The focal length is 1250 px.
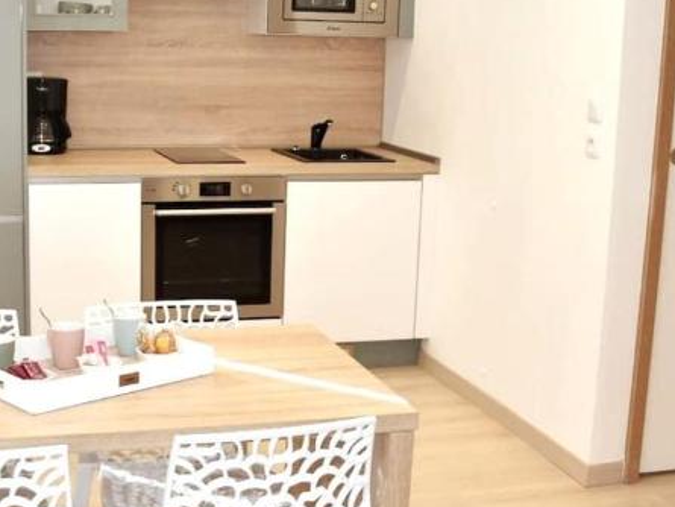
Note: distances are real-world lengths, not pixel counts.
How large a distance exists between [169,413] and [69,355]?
0.29 m

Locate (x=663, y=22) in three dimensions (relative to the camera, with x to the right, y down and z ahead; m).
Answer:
(1.07, -0.76, 4.22)

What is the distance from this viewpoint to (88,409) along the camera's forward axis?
2.54 meters

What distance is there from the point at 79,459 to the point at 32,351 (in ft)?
1.88

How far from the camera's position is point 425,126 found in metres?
5.74

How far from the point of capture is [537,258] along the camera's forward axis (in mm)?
4767

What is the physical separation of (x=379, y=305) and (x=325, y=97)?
3.81ft

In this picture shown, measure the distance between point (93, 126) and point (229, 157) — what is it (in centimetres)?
70

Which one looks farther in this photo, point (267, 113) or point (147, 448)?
point (267, 113)

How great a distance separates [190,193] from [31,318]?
84 centimetres

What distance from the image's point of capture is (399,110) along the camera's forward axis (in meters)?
6.05

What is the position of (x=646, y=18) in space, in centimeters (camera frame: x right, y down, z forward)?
(101, -76, 419)

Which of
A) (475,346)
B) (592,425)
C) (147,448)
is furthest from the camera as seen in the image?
(475,346)

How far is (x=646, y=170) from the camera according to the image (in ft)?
14.1

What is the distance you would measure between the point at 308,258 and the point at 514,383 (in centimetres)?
110

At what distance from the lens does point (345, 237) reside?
5527 millimetres

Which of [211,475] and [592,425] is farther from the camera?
[592,425]

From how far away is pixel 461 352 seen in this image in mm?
5428

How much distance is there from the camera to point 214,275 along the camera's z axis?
5.38m

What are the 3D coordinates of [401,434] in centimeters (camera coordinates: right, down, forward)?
(13, 39, 267)

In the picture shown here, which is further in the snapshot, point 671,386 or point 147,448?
point 671,386

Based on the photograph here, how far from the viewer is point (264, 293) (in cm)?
545

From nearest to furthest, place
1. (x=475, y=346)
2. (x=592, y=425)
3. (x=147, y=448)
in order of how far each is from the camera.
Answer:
(x=147, y=448), (x=592, y=425), (x=475, y=346)
